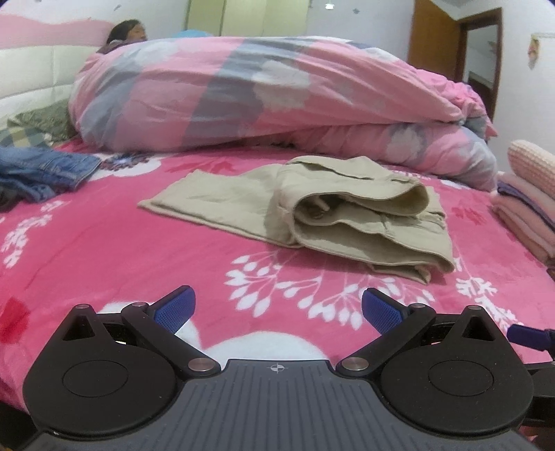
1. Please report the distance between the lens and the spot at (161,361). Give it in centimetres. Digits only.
6.0
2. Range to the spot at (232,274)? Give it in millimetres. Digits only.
236
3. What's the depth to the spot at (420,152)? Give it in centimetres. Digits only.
66.6
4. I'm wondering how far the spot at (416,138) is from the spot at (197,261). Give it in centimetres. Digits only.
70.2
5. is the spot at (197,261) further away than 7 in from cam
Yes
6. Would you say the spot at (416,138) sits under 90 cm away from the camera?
Yes
